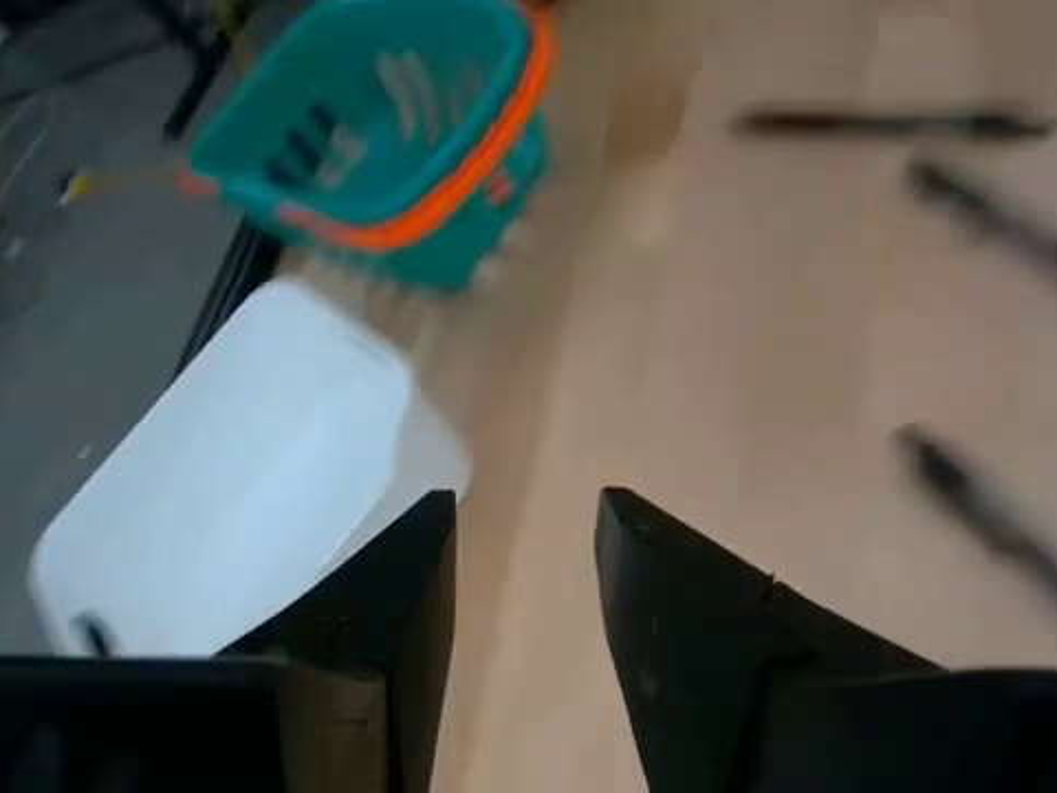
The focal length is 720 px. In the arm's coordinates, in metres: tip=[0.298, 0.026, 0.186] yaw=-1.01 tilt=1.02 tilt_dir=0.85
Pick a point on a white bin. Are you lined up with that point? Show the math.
White bin: pixel (225, 507)
Where the gripper would land if it went straight down: (722, 738)
Gap right in the image: about -0.256 m
Gap up in the image: about 0.143 m
Image right, in the arm's axes = (cos(yaw), sin(yaw)) = (cos(-1.01), sin(-1.01)) = (0.532, -0.847)
Image up, in the arm's axes = (-sin(yaw), cos(yaw)) = (0.847, 0.532)
Move = gap right * image right + gap up * image up = -0.256 * (0.532, -0.847) + 0.143 * (0.847, 0.532) = (-0.015, 0.293) m
New position = tip + move = (0.298, 0.026) + (-0.015, 0.293) = (0.283, 0.319) m
Length of the move = sqrt((-0.015)^2 + 0.293^2) = 0.293 m
Lined up (within 0.02 m)? 0.293 >= 0.02, so no
